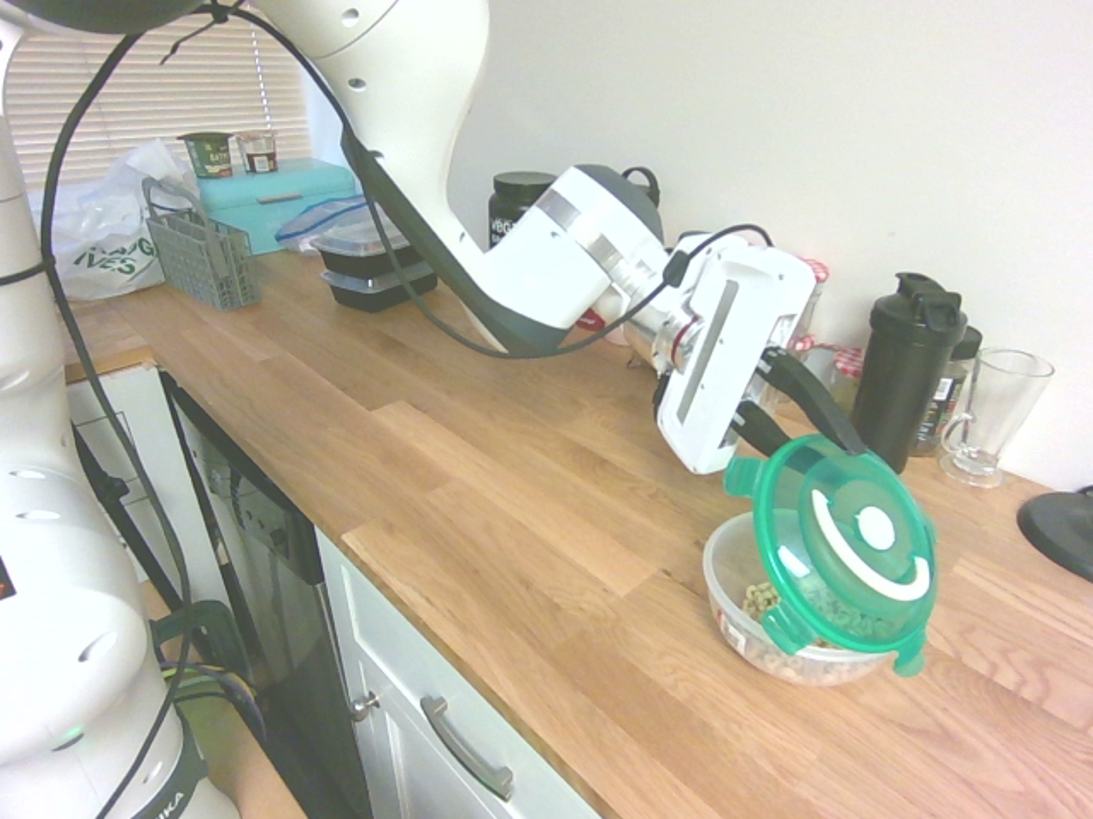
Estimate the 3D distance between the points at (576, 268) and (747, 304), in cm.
13.7
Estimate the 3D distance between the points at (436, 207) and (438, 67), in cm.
9.4
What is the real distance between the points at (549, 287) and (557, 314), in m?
0.025
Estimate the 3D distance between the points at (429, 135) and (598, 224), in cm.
16.9
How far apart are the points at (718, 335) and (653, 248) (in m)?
0.103
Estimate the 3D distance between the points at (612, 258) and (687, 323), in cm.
8.2
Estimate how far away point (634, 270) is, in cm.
58.3
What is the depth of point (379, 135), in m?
0.407
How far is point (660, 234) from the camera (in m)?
0.584
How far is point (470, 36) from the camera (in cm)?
38.2
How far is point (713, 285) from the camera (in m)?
0.531
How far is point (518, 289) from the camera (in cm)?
54.0
